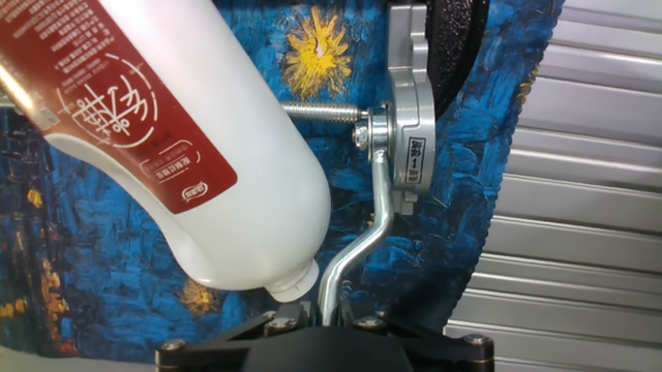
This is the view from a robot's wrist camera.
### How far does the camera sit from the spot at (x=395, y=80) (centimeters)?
27.5 centimeters.

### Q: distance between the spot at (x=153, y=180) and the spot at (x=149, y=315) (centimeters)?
24.6 centimeters.

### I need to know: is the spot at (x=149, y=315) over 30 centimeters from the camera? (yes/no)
Yes.

